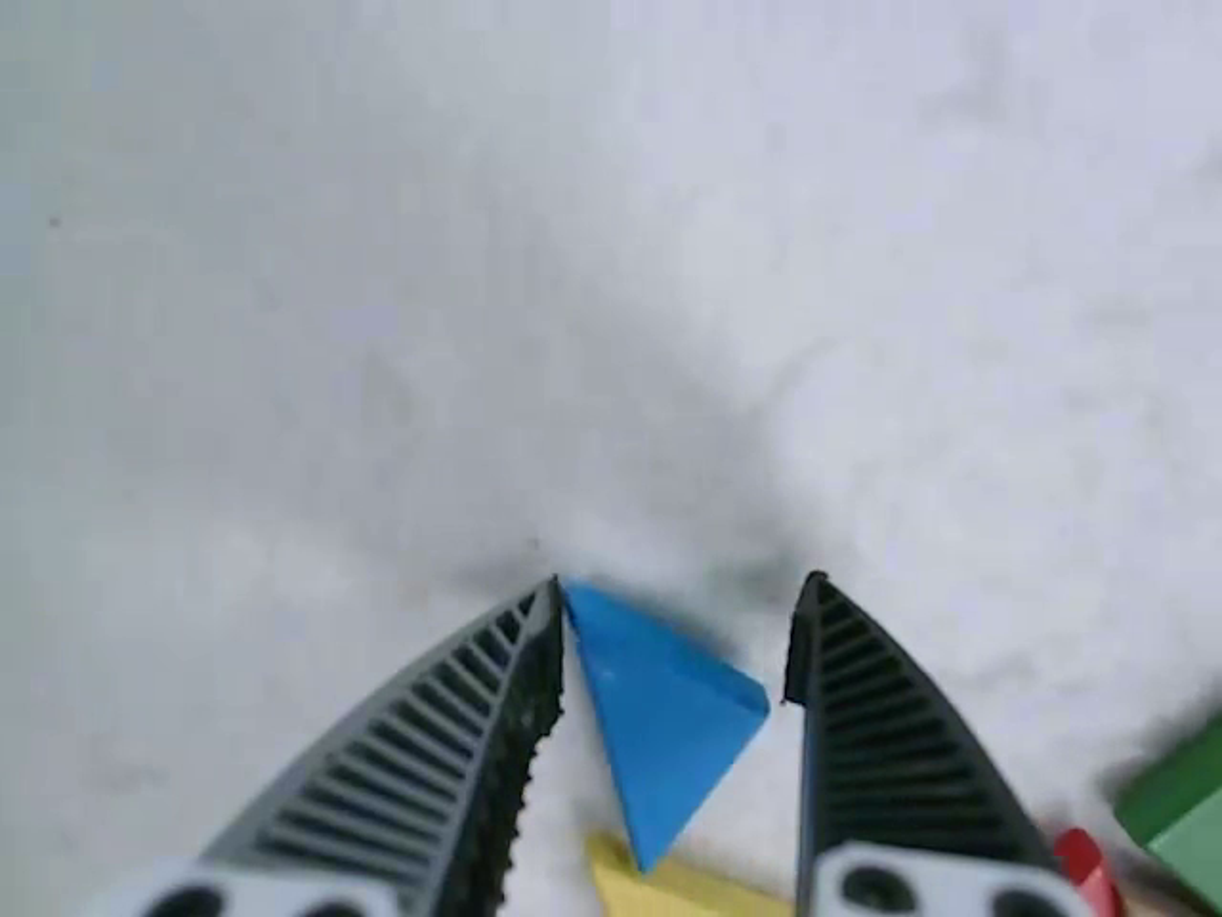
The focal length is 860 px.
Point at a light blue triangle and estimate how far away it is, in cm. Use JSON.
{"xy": [659, 717], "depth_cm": 11.8}
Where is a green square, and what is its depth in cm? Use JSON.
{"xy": [1175, 814], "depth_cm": 12.7}
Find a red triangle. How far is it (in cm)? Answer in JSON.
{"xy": [1091, 862], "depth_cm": 13.1}
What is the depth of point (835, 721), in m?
0.093
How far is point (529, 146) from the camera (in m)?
0.104
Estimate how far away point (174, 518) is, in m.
0.119
